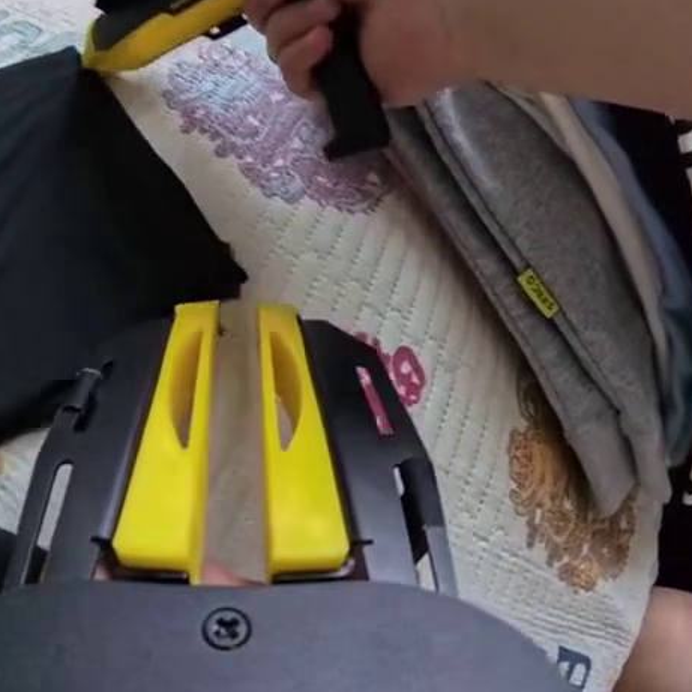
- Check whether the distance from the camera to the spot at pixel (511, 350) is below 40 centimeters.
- Yes
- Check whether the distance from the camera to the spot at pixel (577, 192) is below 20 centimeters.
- No
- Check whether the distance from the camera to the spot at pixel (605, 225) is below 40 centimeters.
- Yes
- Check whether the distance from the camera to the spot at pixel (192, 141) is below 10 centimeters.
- No
